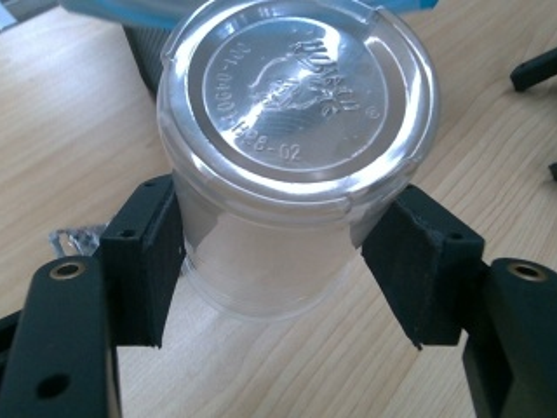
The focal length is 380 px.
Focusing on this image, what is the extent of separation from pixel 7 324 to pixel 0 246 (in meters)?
0.216

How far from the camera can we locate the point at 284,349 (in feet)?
0.722

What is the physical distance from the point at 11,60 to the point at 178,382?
0.322 metres

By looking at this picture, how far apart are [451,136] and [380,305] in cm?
16.1

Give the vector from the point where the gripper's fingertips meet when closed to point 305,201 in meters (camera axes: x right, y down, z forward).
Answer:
(0.003, -0.008, -0.041)

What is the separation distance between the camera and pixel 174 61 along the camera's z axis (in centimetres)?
7.7

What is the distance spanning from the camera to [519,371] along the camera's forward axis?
6.1 centimetres

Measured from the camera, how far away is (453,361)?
225 mm

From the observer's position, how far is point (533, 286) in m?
0.072

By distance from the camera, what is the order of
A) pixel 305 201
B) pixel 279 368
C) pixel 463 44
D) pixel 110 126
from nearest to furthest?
1. pixel 305 201
2. pixel 279 368
3. pixel 110 126
4. pixel 463 44

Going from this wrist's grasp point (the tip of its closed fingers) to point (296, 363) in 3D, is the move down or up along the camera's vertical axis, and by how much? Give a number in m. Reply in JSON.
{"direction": "down", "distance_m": 0.082}

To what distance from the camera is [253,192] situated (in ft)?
0.233

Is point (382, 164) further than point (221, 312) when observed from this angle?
No

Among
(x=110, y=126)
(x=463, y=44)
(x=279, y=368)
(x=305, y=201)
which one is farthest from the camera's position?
(x=463, y=44)

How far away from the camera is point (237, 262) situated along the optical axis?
95 mm

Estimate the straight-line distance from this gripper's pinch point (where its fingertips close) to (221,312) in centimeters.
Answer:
13.3

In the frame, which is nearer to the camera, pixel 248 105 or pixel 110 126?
pixel 248 105

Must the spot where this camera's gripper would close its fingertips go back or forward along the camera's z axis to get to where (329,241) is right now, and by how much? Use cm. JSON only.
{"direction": "back", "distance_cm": 2.7}

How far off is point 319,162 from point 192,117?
2.7 centimetres

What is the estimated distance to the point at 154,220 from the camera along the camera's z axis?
0.274ft

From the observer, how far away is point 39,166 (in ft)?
0.883

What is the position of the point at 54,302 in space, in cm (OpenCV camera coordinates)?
(-3.8, 1.6, 6.2)

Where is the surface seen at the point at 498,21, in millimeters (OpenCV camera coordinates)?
(221, -188, 395)

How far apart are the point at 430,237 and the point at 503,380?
0.094ft

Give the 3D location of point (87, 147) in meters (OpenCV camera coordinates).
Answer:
(-0.148, -0.048, 0.281)

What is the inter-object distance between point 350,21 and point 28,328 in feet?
0.284

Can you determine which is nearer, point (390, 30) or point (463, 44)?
point (390, 30)
